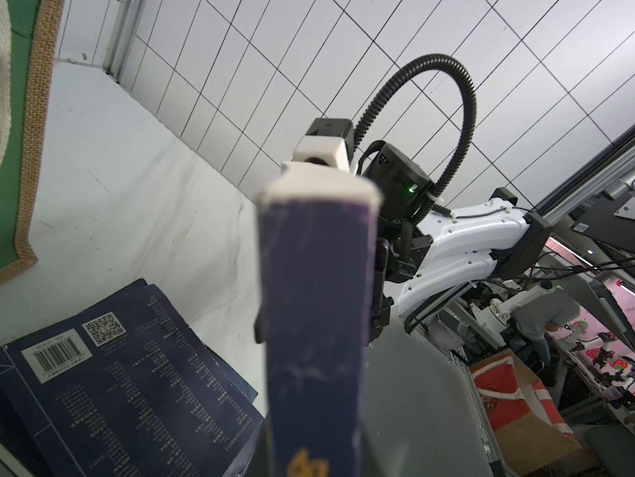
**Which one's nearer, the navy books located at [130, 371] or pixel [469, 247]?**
The navy books located at [130, 371]

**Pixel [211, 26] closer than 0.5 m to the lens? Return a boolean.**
False

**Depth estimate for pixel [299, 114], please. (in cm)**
Approximately 64.4 cm

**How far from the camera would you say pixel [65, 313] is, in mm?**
Approximately 270 mm

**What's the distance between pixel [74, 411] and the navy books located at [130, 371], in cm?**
Approximately 4.2 cm

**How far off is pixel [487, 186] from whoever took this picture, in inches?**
Approximately 25.4 in

